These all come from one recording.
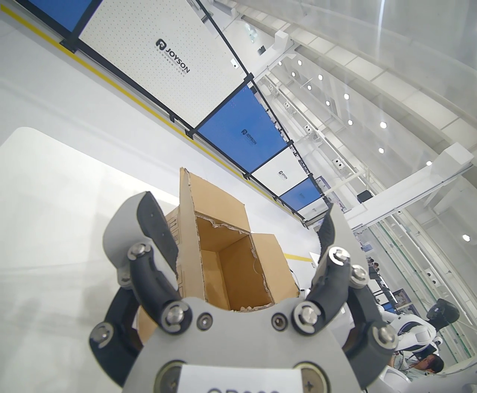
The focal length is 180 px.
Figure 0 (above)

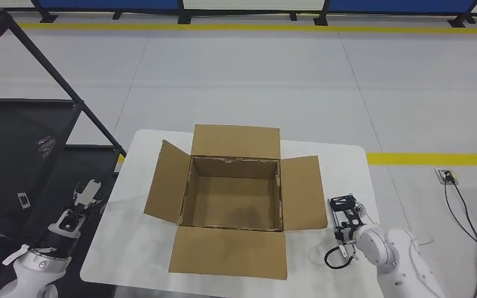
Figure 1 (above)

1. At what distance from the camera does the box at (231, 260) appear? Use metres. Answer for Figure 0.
0.64
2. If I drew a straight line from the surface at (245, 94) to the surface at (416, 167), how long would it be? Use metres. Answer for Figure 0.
5.66
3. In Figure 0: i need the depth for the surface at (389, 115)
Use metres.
5.03
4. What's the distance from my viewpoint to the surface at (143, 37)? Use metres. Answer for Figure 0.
1.60
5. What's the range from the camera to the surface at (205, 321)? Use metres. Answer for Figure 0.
0.06
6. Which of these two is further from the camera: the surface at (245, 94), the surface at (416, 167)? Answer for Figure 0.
surface at (416, 167)
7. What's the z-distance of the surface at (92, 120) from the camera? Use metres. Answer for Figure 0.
1.30
